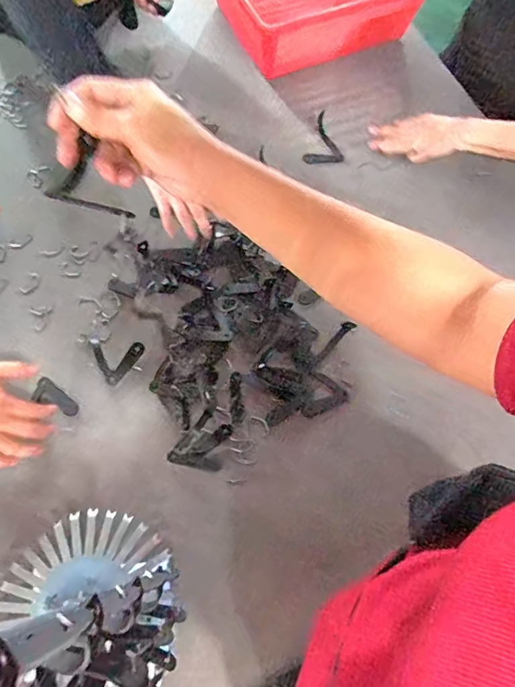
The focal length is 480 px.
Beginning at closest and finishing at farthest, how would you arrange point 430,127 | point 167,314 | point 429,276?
point 429,276, point 167,314, point 430,127

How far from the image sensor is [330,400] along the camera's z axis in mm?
716

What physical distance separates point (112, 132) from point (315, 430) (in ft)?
1.605

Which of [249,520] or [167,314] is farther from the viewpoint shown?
[167,314]

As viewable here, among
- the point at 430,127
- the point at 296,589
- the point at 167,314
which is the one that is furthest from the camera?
the point at 430,127

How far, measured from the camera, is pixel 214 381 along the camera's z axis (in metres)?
0.704

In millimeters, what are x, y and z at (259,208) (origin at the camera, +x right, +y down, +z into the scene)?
(2, -96, 346)

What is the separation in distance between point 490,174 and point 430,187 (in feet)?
0.379

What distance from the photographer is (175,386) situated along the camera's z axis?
68.5 cm

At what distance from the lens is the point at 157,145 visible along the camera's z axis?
1.092 ft

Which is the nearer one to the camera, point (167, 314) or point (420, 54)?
point (167, 314)

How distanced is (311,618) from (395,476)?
212 millimetres

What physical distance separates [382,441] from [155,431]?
1.057 feet

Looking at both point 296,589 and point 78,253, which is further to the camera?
point 78,253

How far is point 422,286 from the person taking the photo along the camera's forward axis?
13.22 inches

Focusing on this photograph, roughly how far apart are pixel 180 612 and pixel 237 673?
142 millimetres

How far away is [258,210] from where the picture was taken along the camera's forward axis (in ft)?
1.139

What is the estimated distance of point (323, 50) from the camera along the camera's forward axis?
3.277 ft

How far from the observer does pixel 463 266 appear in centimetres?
33.5

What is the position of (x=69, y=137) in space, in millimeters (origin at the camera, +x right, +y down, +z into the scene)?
(-135, -147, 347)

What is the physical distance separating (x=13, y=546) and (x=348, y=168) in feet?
2.616

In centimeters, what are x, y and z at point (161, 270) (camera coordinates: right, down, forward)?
(-15.2, -11.5, 76.5)

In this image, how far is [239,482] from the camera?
0.661m
